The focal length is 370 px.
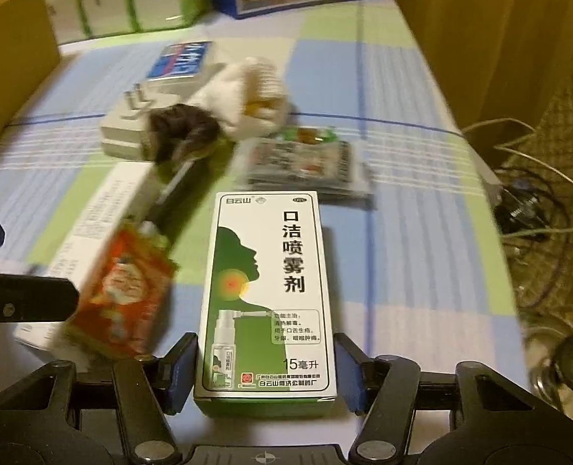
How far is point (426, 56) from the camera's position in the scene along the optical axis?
67.4cm

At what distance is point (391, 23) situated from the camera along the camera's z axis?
1.526 ft

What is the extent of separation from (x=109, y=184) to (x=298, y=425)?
16.4 centimetres

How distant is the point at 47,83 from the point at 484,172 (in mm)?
709

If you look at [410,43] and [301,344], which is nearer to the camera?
[301,344]

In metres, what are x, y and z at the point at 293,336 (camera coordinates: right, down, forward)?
(0.003, 0.038, 0.134)

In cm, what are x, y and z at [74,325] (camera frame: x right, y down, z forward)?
(-9.6, 4.2, 14.9)

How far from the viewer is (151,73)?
30.9 cm

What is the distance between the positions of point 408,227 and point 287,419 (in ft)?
0.46

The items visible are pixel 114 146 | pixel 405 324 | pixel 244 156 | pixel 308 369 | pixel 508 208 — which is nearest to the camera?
pixel 308 369

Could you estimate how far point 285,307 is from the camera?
14.2 centimetres

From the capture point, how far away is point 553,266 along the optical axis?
58.8 centimetres

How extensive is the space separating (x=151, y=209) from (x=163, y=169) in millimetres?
45

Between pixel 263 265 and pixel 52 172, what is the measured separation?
230mm

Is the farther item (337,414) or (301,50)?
(301,50)

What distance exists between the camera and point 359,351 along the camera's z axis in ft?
0.38

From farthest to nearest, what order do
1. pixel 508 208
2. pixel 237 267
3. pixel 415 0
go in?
pixel 508 208
pixel 415 0
pixel 237 267

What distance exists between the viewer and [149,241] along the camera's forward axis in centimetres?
19.7

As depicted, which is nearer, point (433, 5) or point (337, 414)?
point (337, 414)

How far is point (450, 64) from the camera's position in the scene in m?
0.68

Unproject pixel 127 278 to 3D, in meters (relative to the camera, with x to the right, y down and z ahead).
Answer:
(-0.079, 0.023, 0.176)

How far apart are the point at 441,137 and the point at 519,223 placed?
1.545 feet

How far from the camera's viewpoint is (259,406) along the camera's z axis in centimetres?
12.4
